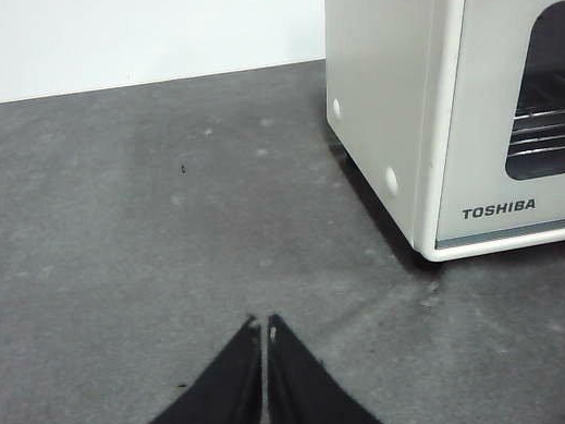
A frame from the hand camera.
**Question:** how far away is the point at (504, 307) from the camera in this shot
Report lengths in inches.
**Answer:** 11.3

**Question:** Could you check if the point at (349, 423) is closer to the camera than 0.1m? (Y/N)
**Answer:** Y

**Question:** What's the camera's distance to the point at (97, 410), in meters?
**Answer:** 0.247

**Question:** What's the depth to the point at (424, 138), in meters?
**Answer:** 0.252

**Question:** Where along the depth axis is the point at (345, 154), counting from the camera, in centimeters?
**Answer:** 46.3

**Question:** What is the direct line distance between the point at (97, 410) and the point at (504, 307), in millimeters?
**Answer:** 227

